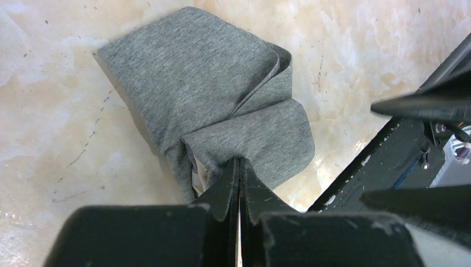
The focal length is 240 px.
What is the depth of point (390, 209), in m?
0.13
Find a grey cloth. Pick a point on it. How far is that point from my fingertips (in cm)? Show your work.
Where the fingertips would meet: pixel (239, 164), depth ≈ 14.9 cm
Grey cloth: pixel (201, 74), depth ≈ 14.6 cm
Forward = object depth - fingertip depth = 14.6 - 14.9 = -0.3 cm
Right of the fingertips ≈ -2.3 cm
Down from the fingertips ≈ -5.5 cm
Distance = √(forward² + right² + down²) = √((-0.3)² + (-2.3)² + (-5.5)²) = 6.0 cm
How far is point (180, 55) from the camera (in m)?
0.14
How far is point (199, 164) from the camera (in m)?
0.13
